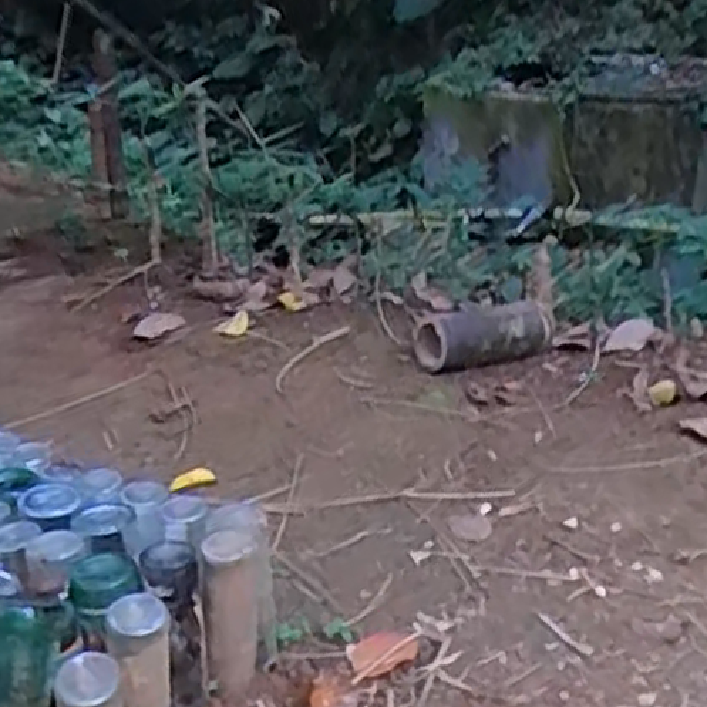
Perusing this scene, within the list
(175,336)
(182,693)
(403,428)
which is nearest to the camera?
(182,693)

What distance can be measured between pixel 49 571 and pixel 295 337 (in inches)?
43.13

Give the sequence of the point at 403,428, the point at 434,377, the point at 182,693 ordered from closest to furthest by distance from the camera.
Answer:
the point at 182,693
the point at 403,428
the point at 434,377

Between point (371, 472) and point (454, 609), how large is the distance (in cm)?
34.4

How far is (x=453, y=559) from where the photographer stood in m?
1.331

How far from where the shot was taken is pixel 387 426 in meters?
1.676

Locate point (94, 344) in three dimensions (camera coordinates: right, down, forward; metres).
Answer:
(-0.526, -0.017, 2.046)

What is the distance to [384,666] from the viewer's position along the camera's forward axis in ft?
3.705

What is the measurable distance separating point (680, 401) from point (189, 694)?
1.105 metres

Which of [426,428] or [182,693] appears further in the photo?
[426,428]

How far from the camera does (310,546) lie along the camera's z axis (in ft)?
4.473

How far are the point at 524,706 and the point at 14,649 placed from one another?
550mm

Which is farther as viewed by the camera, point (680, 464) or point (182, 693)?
point (680, 464)

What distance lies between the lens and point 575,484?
1.514 meters

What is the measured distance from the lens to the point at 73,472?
118.0 cm

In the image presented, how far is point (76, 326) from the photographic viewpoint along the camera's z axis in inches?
86.38

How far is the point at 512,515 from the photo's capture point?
1.440 metres

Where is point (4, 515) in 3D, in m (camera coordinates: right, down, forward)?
(-0.387, 0.180, 1.098)

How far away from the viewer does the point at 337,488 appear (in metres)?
1.488

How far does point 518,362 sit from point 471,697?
97.8cm

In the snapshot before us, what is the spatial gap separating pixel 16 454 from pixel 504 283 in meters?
1.571

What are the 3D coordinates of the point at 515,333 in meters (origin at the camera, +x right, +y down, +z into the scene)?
(0.305, -0.036, 1.931)

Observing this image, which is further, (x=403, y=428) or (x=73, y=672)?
(x=403, y=428)
